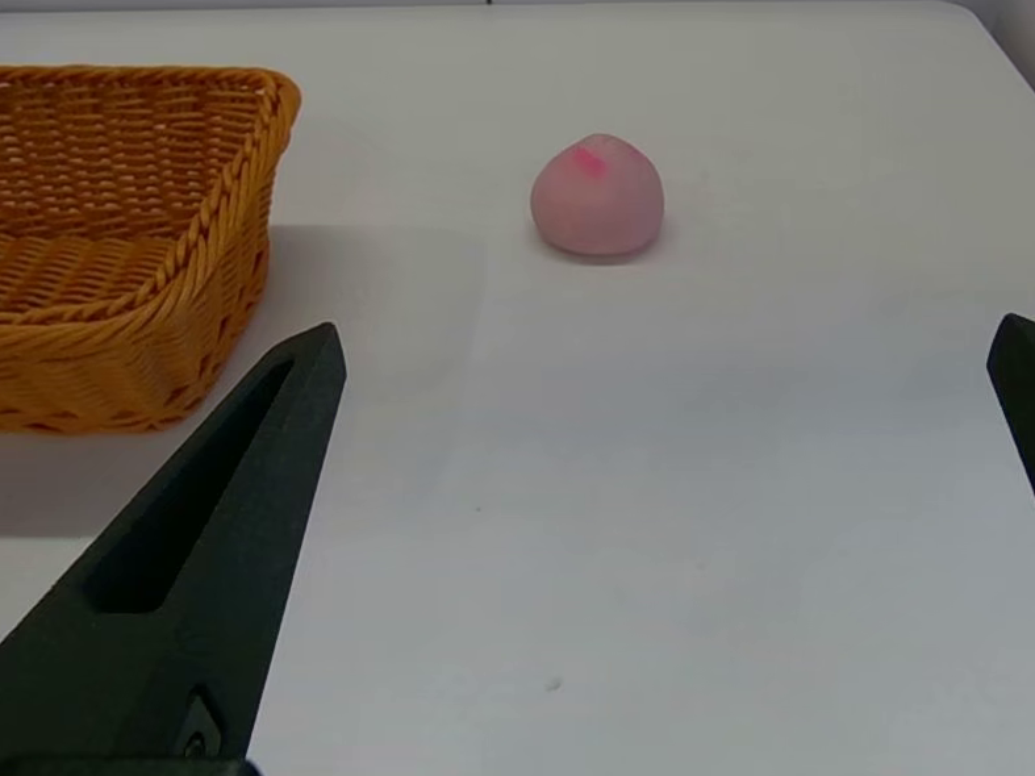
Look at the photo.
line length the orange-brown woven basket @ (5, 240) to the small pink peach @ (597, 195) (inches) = 12.4
